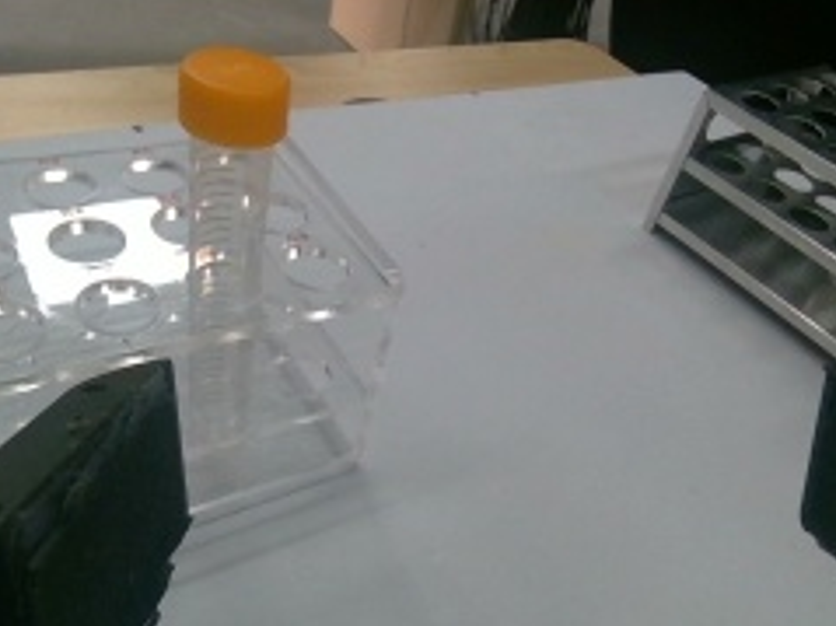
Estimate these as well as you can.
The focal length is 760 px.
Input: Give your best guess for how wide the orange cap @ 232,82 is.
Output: 2.0 cm
